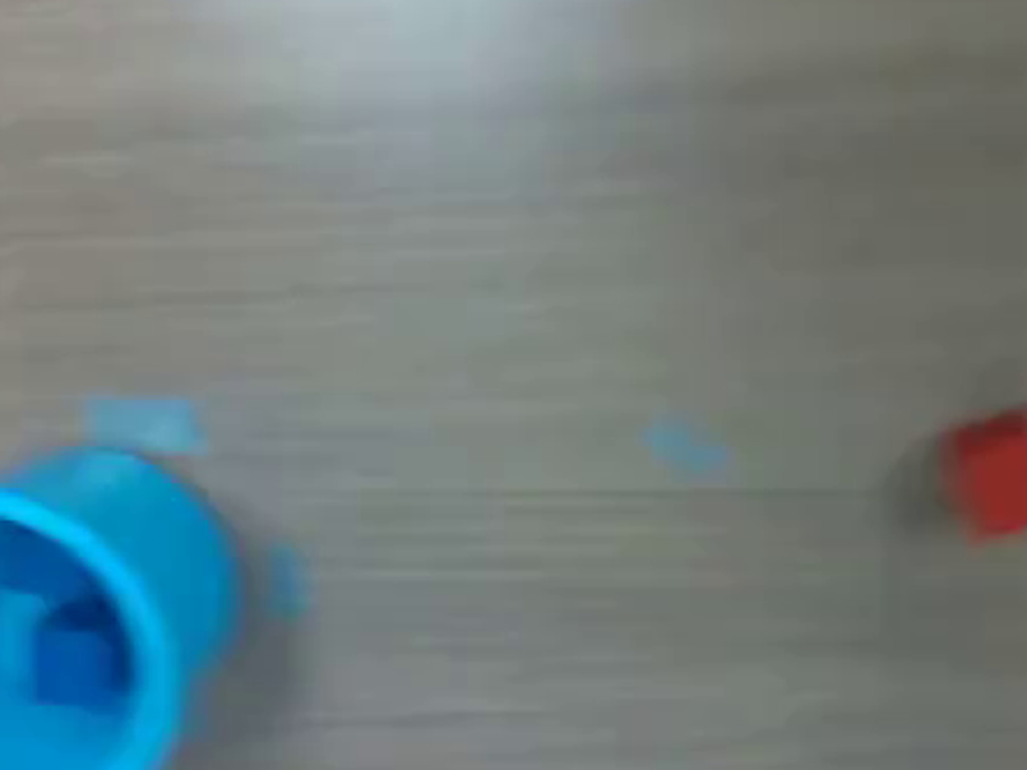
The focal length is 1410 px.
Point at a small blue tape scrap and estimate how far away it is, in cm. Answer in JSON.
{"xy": [165, 426], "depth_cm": 41.7}
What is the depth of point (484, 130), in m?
0.38
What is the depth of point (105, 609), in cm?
41.4
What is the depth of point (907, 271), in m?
0.38
